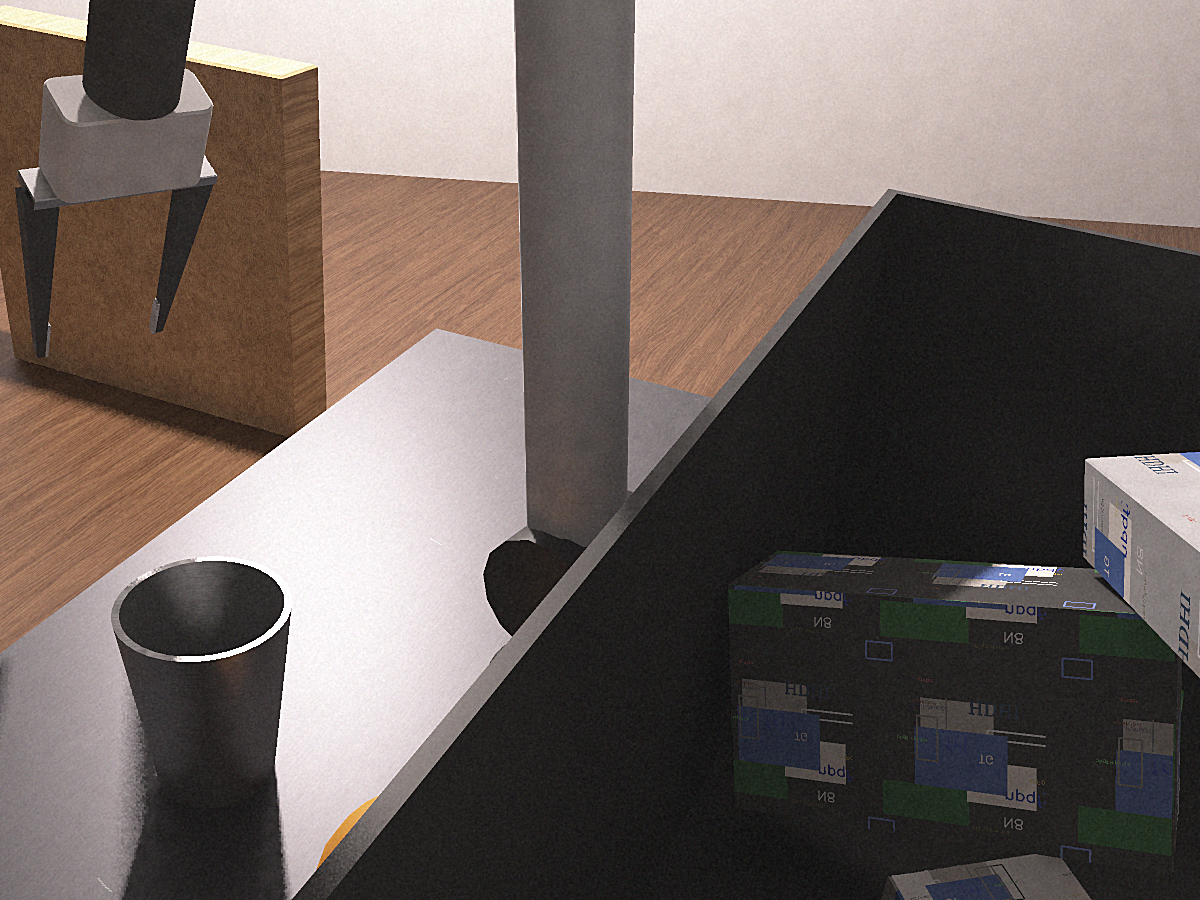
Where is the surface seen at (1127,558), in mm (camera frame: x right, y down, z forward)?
(178, 37, 425)

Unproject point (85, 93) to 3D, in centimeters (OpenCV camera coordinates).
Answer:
(-22.1, -15.3, 54.3)

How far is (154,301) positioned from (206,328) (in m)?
1.481

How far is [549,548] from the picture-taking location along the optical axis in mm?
506

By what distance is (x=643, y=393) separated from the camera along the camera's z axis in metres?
0.897

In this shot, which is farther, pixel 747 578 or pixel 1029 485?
pixel 1029 485

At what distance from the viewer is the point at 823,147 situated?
3.413 m

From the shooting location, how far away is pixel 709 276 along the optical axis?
115.78 inches

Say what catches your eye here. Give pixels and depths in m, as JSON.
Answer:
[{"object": "cup", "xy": [210, 696], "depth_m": 0.491}]

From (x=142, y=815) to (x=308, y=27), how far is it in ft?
9.778

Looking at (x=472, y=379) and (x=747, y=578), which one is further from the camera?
(x=472, y=379)

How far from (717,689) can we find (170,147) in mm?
342

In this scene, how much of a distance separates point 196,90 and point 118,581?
256mm

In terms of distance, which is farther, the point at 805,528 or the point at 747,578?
the point at 805,528

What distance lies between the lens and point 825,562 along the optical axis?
0.513 metres

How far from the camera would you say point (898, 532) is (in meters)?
0.701

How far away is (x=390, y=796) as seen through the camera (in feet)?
0.814

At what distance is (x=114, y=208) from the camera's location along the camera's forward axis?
205.3 cm
